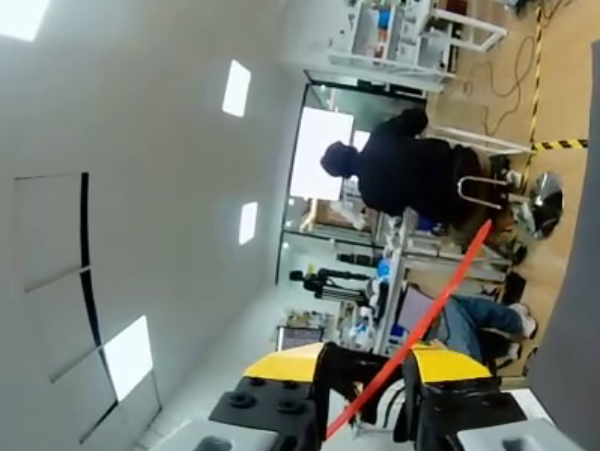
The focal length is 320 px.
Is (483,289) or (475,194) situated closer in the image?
(475,194)

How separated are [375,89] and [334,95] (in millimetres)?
766

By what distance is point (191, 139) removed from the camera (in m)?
2.839

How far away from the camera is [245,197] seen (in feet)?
14.931

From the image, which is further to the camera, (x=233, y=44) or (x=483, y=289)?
(x=233, y=44)

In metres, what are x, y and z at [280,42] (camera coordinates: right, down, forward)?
(-0.404, -2.658, 4.132)

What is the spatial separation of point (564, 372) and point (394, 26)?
4.571m

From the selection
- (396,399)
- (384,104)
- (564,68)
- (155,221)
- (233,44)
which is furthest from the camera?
(384,104)

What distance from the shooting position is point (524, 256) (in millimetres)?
1492

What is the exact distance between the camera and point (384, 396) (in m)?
1.057

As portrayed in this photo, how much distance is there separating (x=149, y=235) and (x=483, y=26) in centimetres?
331.2

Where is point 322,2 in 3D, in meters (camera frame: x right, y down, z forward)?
(0.162, -3.247, 3.813)

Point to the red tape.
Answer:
(438,307)

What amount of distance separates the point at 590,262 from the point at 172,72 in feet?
8.890

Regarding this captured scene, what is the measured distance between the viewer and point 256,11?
3.105m

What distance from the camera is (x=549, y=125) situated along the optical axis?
1.304m

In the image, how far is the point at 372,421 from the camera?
1.058 metres

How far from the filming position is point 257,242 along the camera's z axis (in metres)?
5.442
